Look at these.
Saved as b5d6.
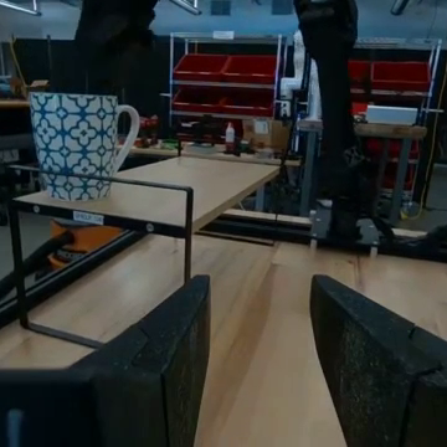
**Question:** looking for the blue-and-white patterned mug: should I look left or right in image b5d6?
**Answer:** left

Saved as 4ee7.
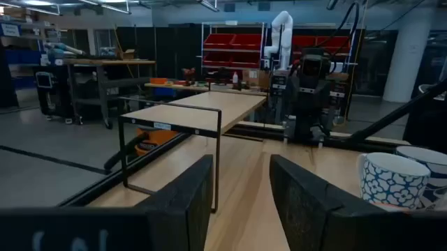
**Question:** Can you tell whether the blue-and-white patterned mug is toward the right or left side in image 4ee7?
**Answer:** right

